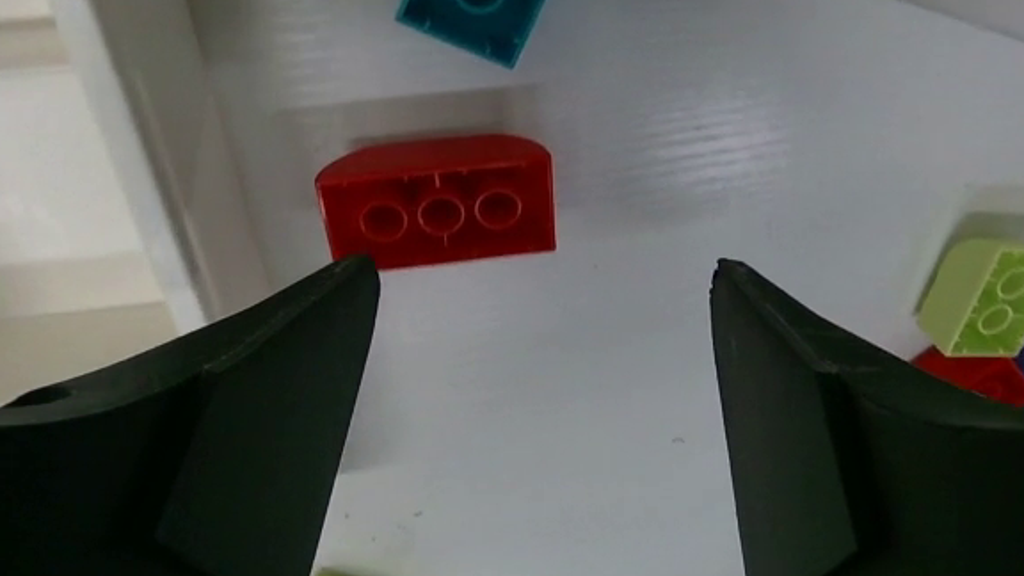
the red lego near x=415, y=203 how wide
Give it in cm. approx. 3.5 cm
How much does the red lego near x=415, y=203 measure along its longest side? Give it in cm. approx. 6.3 cm
